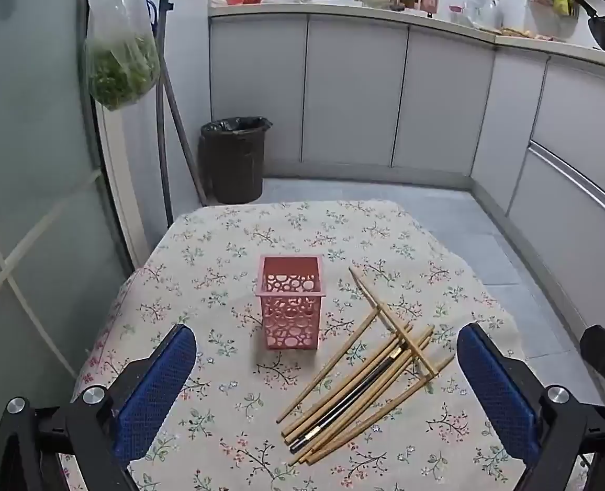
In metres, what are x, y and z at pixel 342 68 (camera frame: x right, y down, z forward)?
(0.152, -0.718, 1.165)

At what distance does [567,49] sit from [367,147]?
94.4 cm

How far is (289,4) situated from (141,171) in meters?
0.854

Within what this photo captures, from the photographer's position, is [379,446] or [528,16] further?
[528,16]

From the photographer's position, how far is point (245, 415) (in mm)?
331

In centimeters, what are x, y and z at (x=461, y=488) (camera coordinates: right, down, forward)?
(16.2, 26.3, 23.9)

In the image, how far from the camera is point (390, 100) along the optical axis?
122.9cm

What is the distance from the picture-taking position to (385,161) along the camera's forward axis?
1.400 metres

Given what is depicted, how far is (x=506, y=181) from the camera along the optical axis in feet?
3.533

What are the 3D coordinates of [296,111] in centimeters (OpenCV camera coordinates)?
(-3.2, -56.7, 129.0)

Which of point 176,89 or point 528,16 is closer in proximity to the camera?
point 176,89

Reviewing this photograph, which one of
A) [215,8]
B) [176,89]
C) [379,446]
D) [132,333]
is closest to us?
[379,446]

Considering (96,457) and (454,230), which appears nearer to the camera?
(96,457)

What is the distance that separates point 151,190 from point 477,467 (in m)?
0.962

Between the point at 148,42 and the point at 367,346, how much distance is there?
0.505 m

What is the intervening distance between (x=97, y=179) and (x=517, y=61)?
4.547 feet

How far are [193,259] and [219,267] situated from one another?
58mm

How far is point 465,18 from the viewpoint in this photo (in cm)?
124.2

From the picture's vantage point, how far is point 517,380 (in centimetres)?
7.1

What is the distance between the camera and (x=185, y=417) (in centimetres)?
32.2

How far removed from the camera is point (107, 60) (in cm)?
30.6

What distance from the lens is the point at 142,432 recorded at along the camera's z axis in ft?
0.234

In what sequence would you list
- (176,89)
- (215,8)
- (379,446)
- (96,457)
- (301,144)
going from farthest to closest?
1. (301,144)
2. (215,8)
3. (176,89)
4. (379,446)
5. (96,457)
